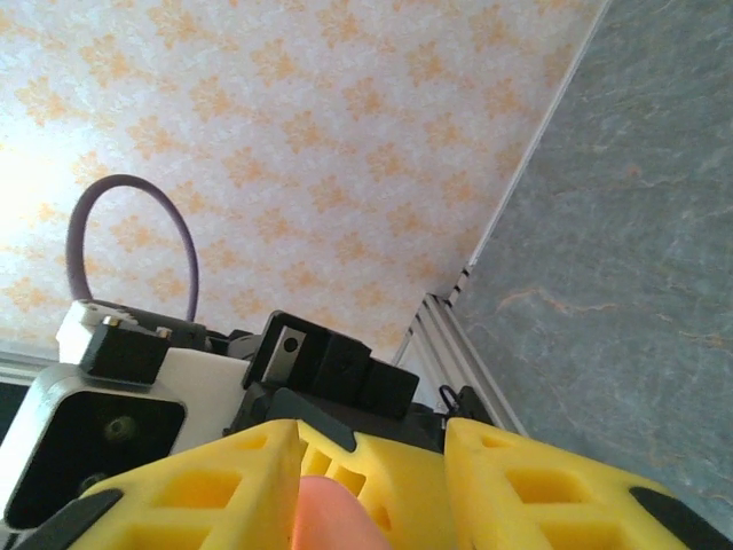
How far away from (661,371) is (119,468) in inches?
14.71

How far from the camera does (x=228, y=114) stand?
0.583m

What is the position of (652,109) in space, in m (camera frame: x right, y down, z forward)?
(0.268, -0.154, 0.422)

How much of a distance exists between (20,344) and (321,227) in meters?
0.495

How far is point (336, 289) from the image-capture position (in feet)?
2.410

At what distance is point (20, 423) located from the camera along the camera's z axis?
131 mm

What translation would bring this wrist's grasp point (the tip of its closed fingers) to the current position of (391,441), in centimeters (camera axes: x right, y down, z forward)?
(0.5, 1.4, 3.5)

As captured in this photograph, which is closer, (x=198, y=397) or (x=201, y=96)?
(x=198, y=397)

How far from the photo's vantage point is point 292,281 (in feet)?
2.341

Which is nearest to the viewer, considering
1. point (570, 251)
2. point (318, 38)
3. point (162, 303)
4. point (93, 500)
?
point (93, 500)

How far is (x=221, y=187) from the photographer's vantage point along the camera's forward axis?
2.053ft

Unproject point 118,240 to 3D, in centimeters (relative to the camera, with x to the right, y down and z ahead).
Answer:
(-36.0, -4.4, 63.4)

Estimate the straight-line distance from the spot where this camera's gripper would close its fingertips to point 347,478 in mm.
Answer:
39

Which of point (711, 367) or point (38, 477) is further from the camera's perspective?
point (711, 367)

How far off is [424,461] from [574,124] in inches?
20.01

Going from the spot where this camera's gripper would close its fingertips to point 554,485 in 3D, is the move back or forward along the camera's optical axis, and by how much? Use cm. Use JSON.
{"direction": "back", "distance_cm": 2.2}

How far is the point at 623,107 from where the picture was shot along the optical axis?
0.457 metres

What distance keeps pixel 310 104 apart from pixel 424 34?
174 millimetres

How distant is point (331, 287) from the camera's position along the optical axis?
0.731m

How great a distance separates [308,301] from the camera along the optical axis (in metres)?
0.736

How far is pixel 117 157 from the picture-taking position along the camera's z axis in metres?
0.583

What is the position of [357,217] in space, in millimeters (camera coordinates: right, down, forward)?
(-20, -82, 684)

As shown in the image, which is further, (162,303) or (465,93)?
(162,303)

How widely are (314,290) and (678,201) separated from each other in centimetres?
50.7

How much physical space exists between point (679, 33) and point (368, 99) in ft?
1.149

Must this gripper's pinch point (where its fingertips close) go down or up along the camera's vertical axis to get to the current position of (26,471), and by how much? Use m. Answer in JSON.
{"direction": "down", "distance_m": 0.019}

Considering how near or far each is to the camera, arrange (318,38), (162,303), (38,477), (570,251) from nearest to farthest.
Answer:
1. (38,477)
2. (570,251)
3. (318,38)
4. (162,303)
